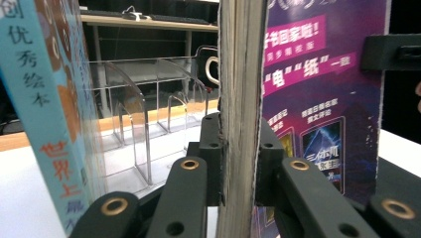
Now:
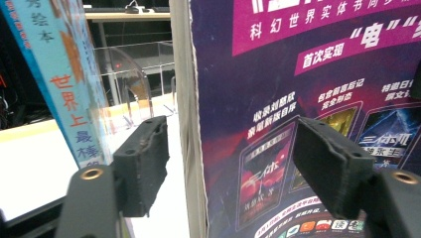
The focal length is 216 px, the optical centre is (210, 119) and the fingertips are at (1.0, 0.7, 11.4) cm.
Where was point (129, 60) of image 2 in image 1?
[126, 79]
